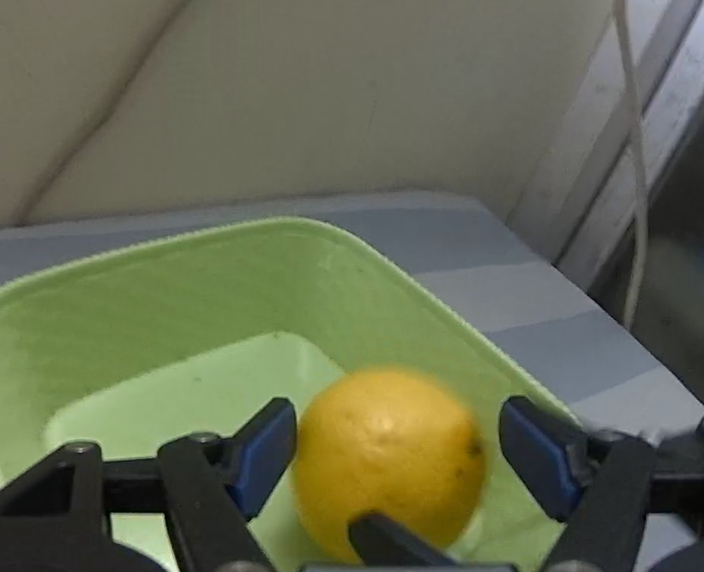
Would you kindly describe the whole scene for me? A dark gripper with blue pads on its fingers is positioned around a yellow-orange, round fruit in a light green container. The container rests on a surface with grey and white stripes, next to a plain, pale wall. A thin, light-coloured cable hangs down on the right.
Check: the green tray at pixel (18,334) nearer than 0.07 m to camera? No
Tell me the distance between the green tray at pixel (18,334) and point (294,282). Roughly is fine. 0.11 m
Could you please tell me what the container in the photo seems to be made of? It seems to be made of plastic.
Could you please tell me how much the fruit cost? I'm sorry, but I can't tell the fruit's price from this photo.
